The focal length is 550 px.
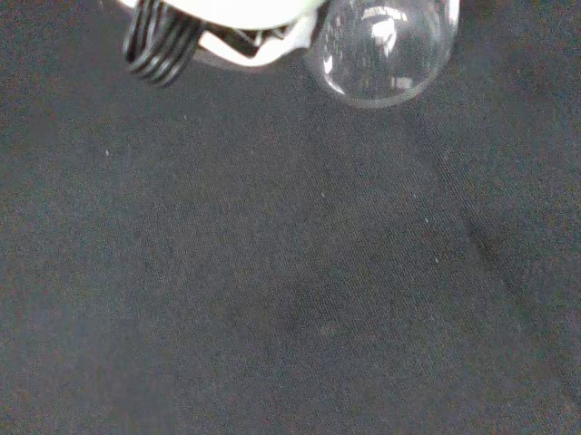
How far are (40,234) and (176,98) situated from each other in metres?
0.071

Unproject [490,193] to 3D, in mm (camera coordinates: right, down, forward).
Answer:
(59, -7, 166)

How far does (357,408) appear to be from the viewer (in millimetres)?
151

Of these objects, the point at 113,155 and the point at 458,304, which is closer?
the point at 458,304

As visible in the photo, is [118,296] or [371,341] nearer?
[371,341]

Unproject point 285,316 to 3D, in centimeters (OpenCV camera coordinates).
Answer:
(-0.2, 3.0, 16.7)

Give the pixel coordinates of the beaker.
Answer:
[380, 45]

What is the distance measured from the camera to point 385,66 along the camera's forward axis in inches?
7.36

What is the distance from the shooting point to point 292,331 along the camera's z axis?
164mm

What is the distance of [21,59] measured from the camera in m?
0.243

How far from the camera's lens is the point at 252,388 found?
0.160 metres

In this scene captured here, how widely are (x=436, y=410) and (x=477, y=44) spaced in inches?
4.69

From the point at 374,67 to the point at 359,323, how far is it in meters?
0.086

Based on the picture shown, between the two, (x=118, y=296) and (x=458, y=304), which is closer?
(x=458, y=304)

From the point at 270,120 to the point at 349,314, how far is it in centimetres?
7.7

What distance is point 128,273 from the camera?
0.187 meters

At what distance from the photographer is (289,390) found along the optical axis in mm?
158

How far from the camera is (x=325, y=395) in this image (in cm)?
15.4
